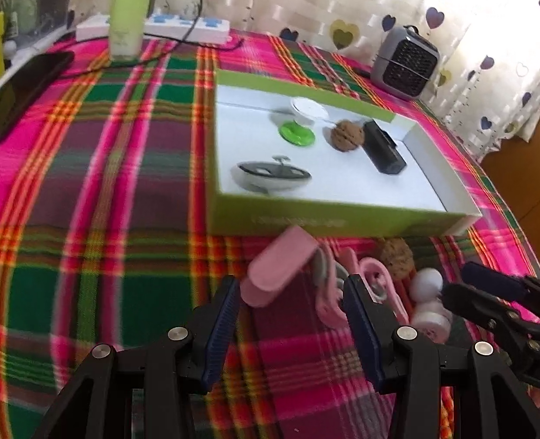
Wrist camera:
Comparing how far point (381,258) and point (163,361) are from the camera, the farther is point (381,258).
Comparing how far point (503,182) and point (325,57) are from the camera, the farther is point (503,182).
Comparing how far point (487,119) and point (161,73) are from the camera, the farther is point (487,119).
The distance from the camera to point (433,236) is 21 cm.
The distance separating point (503,182) and point (161,73) is roughly 117 cm.
The real-world distance between point (433,236) and point (325,57) is approximately 41 cm.
